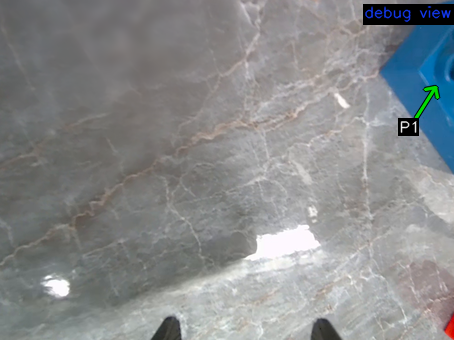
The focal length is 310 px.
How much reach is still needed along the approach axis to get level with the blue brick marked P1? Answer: 42 mm.
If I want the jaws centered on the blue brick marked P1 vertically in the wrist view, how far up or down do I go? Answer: Up: 61 mm.
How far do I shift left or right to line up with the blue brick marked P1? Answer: Right: 65 mm.
